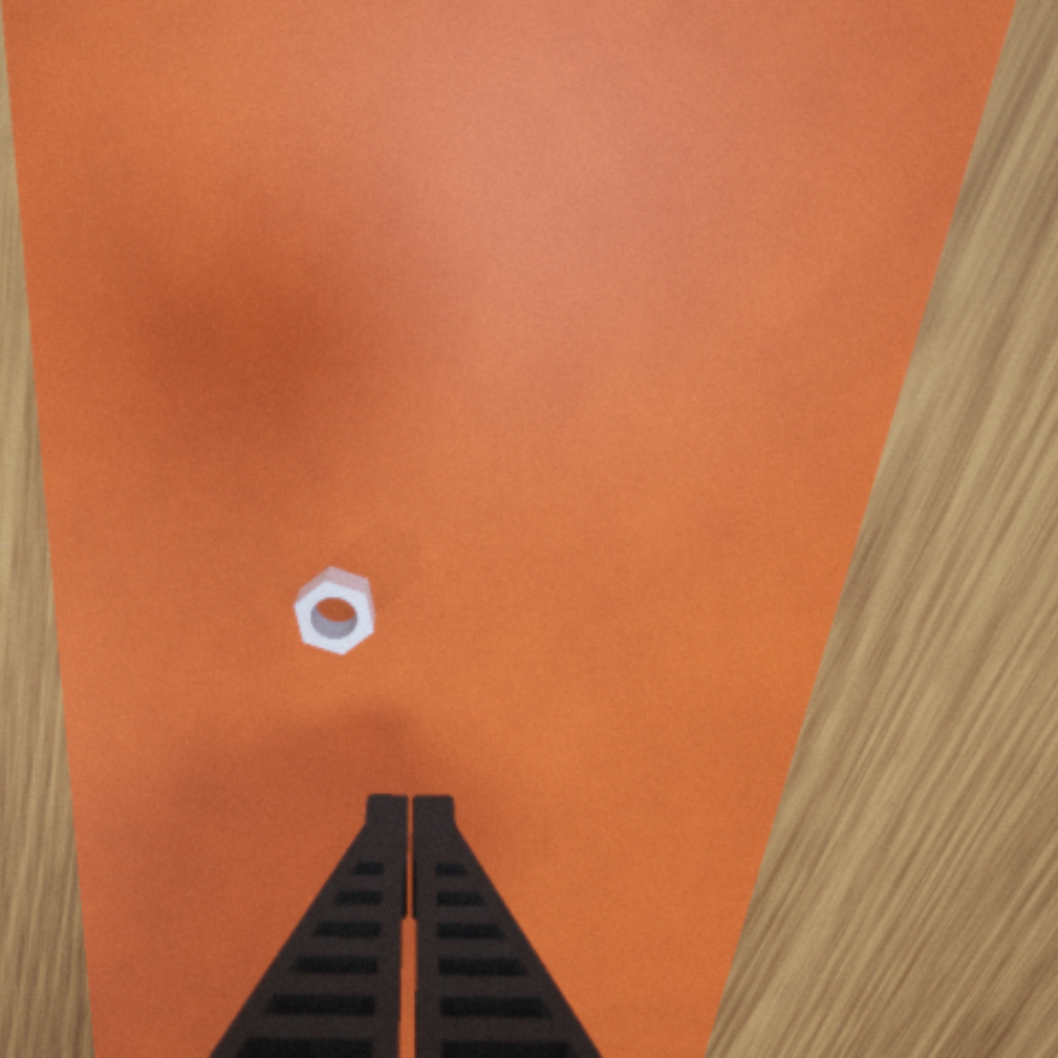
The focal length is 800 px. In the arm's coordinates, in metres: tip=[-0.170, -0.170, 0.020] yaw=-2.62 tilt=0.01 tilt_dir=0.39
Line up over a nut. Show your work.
Nut: pixel (325, 627)
Going straight down, the gripper lands at: (414, 666)
Offset right in the image ≈ -0.025 m
Offset up in the image ≈ 0.014 m
Image right, in the arm's axes = (cos(yaw), sin(yaw)) = (cos(-2.62), sin(-2.62)) = (-0.867, -0.498)
Image up, in the arm's axes = (-sin(yaw), cos(yaw)) = (0.498, -0.867)
Move = offset right · image right + offset up · image up = -0.025 · (-0.867, -0.498) + 0.014 · (0.498, -0.867) = (0.029, 0.000) m
Goal = tip + move = (-0.170, -0.170) + (0.029, 0.000) = (-0.141, -0.170) m
Length of the move = √(0.029² + 0.000²) = 0.029 m
Lined up before the move (within 0.02 m)? 0.029 ≥ 0.02, so no
